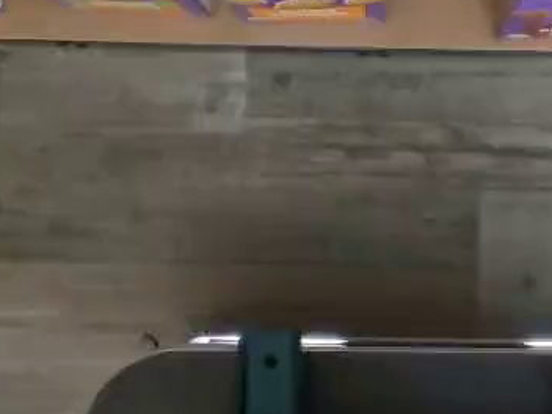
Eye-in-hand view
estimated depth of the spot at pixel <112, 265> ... 103.1 centimetres.
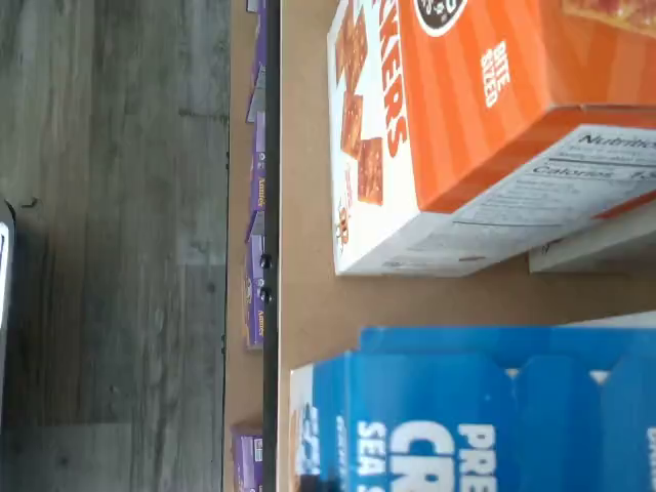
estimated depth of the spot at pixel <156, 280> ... 101.0 centimetres.
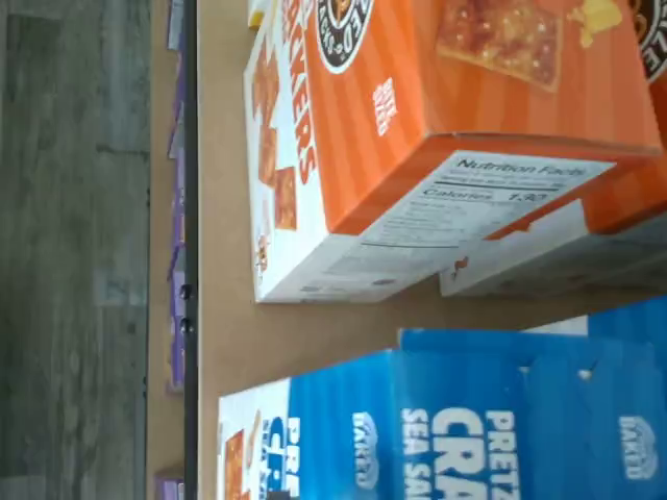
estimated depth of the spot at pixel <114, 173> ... 106.4 centimetres.
